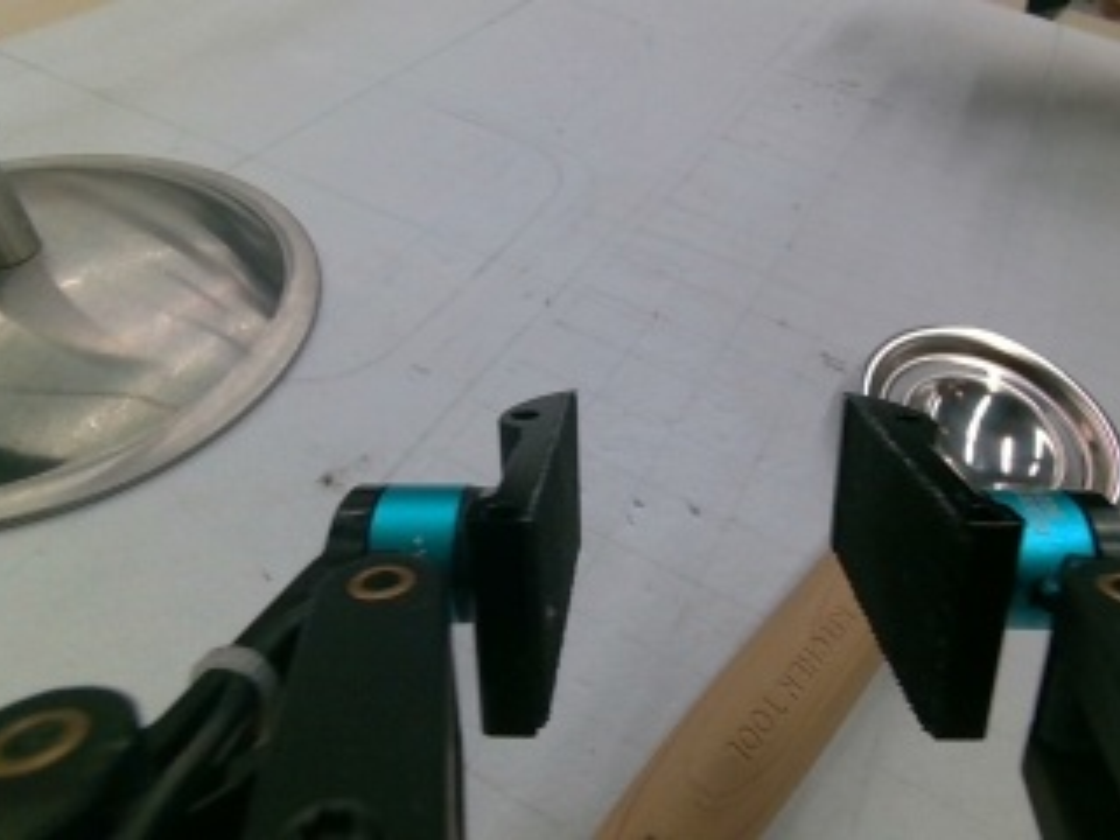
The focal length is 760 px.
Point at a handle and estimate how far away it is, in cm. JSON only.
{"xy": [736, 754], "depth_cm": 13.7}
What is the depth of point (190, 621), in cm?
15.5
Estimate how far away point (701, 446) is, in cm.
20.5
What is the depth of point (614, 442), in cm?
20.2
